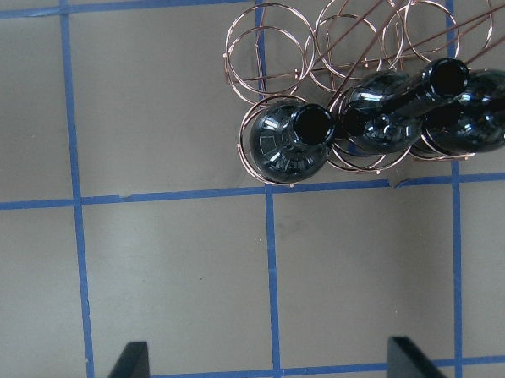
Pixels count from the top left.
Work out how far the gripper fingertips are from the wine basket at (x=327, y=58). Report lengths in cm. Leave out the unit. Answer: 41.7
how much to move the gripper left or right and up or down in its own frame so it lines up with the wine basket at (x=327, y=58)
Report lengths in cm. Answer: 10.1 right, 20.7 up
